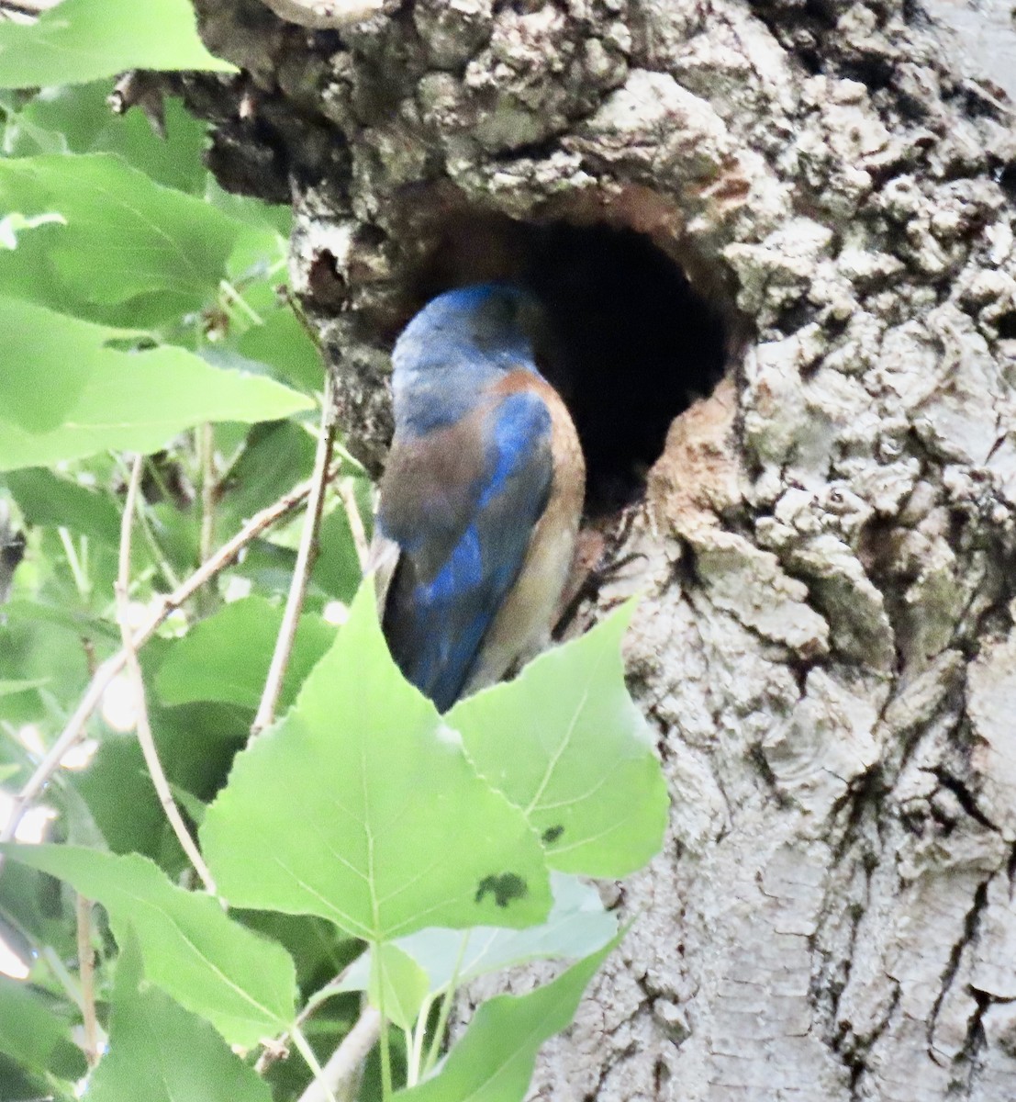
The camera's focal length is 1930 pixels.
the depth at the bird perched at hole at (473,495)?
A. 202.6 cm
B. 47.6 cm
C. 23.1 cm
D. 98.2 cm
B
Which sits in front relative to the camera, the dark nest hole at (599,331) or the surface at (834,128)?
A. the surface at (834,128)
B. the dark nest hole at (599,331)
A
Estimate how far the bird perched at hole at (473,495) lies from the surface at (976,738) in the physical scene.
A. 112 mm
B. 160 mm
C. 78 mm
B
